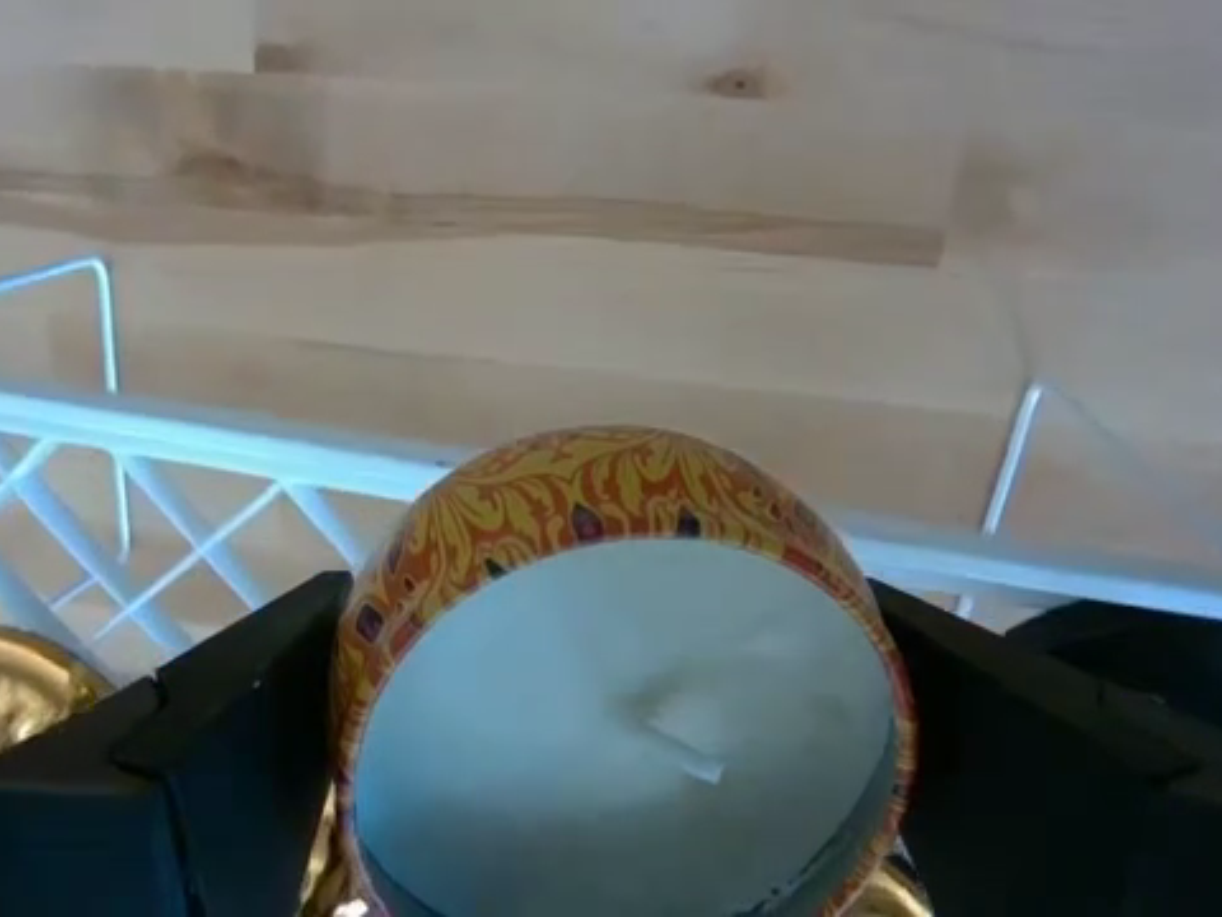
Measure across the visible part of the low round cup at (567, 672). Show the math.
Real size ≈ 5.8 cm
Endpoints: (332, 672), (902, 672)
Size in the image = 902 - 332 = 570 px
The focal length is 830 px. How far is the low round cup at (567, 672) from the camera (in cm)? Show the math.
Depth = focal length · real size / size in the image = 830 · 5.8 / 570 = 8.4 cm
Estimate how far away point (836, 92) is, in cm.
24.8
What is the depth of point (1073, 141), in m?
0.242
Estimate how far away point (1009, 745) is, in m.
0.073
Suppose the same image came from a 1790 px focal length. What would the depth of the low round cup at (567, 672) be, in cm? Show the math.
Depth = focal length · real size / size in the image = 1790 · 5.8 / 570 = 18.2 cm
